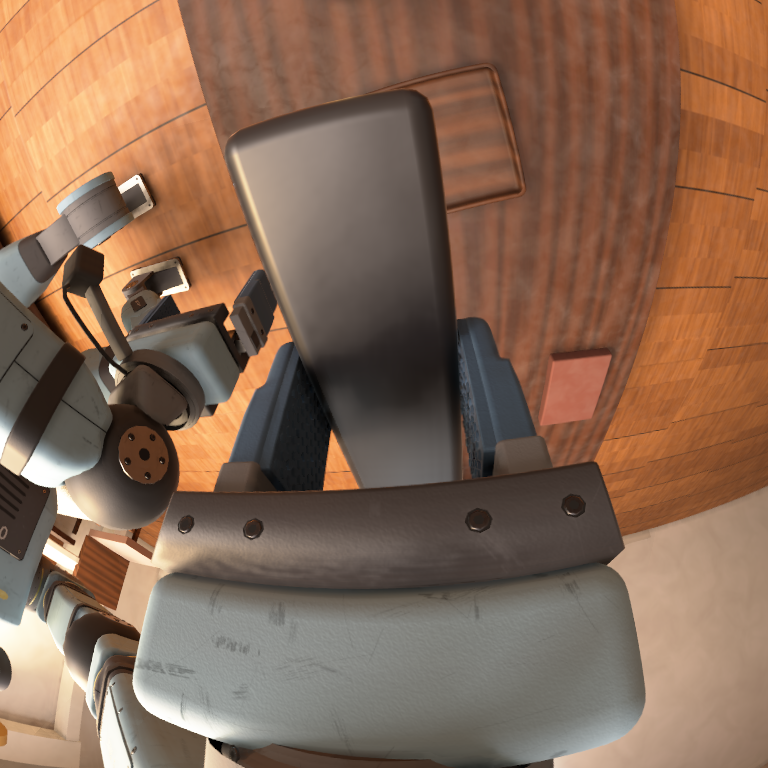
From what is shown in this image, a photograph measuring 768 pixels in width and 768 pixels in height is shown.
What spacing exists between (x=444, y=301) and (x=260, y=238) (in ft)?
0.17

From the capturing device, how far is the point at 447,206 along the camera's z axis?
0.52 m

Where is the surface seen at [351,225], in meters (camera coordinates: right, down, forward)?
(-0.008, -0.037, 0.079)

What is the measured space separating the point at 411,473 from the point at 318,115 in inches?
5.27

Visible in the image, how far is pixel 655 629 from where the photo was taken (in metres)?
2.02

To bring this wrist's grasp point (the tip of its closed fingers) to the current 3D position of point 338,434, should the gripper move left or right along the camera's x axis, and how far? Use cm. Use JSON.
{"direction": "left", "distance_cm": 1.8}

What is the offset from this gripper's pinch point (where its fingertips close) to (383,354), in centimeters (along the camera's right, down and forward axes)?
(-0.2, -0.4, -2.4)

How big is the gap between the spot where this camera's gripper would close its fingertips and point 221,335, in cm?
15.9

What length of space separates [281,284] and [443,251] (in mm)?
43

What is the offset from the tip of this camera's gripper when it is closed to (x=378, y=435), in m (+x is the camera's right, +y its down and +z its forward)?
(-0.003, 0.024, 0.003)

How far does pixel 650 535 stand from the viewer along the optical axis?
2.66 m

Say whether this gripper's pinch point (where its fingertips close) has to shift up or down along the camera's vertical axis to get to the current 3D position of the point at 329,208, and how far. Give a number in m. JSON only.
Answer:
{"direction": "up", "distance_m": 0.035}

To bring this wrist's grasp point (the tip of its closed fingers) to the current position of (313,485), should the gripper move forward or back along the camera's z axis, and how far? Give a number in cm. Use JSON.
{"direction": "back", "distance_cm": 2.1}

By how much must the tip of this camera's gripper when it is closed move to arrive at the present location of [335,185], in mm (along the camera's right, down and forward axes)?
(-12, -39, -59)

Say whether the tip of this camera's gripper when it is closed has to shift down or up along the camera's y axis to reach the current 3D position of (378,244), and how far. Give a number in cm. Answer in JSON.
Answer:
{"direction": "up", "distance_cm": 2.8}

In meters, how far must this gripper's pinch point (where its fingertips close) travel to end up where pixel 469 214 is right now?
0.51

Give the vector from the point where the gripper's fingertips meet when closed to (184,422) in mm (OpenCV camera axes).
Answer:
(-144, 33, 101)

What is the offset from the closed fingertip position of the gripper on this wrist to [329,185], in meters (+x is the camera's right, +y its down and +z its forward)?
(-0.014, -0.039, -0.059)

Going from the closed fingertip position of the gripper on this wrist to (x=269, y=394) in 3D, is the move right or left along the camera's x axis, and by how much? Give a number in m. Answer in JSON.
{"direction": "left", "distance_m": 0.035}

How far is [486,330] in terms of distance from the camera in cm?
10.7
